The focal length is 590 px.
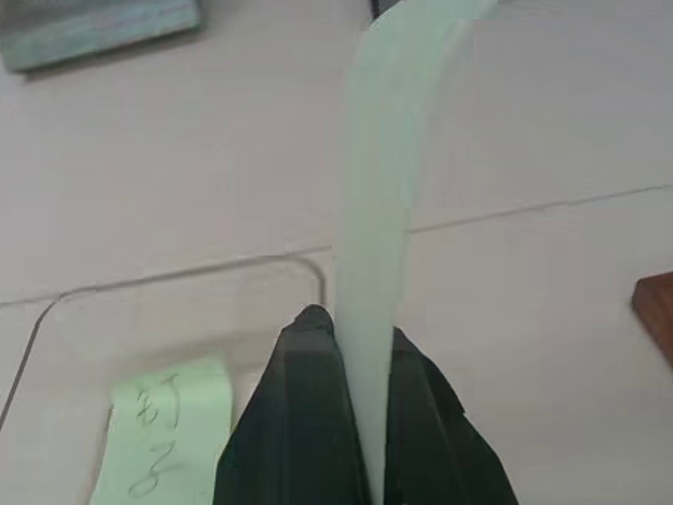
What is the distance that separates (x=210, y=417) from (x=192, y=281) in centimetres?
8.2

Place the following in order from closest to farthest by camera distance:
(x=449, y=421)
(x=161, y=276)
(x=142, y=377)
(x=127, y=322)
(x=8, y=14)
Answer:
1. (x=449, y=421)
2. (x=142, y=377)
3. (x=127, y=322)
4. (x=161, y=276)
5. (x=8, y=14)

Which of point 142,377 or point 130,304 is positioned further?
point 130,304

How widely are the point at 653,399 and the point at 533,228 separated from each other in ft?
0.296

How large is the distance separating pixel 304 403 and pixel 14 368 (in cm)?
22.3

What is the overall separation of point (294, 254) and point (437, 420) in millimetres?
203

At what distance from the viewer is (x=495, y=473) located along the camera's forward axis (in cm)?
6.4

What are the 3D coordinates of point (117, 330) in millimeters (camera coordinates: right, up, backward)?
(-96, -34, -246)

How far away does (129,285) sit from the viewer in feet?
0.882

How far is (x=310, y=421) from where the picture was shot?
2.51 inches

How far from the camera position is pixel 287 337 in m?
0.077

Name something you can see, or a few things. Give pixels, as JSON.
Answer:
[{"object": "green note", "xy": [402, 115]}]

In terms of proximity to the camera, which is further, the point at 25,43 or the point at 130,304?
the point at 25,43

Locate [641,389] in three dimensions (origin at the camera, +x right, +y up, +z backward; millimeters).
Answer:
(97, -44, -189)

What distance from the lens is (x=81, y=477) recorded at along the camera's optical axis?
0.191 m

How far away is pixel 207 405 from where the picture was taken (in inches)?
8.01

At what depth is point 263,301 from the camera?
0.246 m

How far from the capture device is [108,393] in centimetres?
21.7
